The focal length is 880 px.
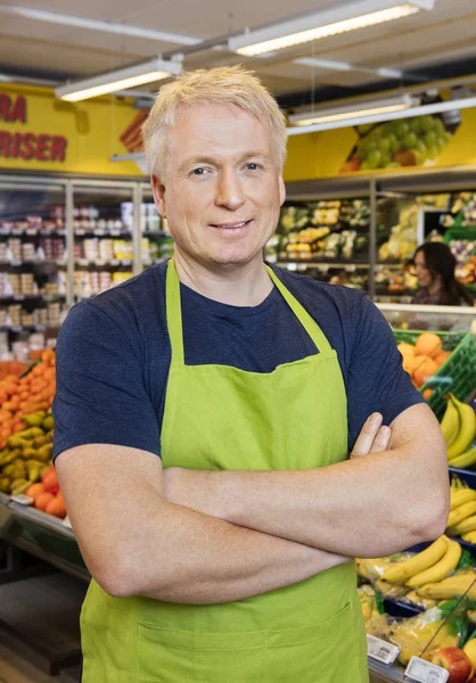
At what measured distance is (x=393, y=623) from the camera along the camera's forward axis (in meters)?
2.41

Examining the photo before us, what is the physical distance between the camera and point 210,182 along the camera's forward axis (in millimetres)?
1472

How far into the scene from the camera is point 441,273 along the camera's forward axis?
6.72 metres

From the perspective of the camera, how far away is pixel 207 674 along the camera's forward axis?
57.5 inches

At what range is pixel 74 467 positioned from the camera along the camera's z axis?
4.47 ft

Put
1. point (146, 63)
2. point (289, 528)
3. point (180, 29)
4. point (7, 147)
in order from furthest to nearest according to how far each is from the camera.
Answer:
point (7, 147) > point (180, 29) > point (146, 63) > point (289, 528)

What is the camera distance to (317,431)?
1.55 meters

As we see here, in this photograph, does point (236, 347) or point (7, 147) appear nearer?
point (236, 347)

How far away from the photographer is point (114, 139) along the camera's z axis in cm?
917

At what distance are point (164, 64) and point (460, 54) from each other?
11.8ft

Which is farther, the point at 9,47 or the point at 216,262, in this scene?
the point at 9,47

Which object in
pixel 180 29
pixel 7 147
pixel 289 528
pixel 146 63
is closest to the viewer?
pixel 289 528

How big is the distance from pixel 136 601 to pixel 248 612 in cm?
19

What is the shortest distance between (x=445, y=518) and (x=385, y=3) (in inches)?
129

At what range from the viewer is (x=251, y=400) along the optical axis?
4.97 feet

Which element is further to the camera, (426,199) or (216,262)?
(426,199)

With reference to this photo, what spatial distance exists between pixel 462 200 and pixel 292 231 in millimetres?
2243

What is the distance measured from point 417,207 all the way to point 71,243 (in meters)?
3.35

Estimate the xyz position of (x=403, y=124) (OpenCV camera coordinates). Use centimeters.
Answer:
(159, -209, 848)

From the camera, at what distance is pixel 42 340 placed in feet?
28.1

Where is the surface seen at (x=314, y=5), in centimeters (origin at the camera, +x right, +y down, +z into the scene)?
(54, -238, 623)

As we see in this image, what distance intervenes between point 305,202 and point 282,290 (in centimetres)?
820

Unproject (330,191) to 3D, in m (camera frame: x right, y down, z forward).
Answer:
(0.96, -1.55, 9.12)
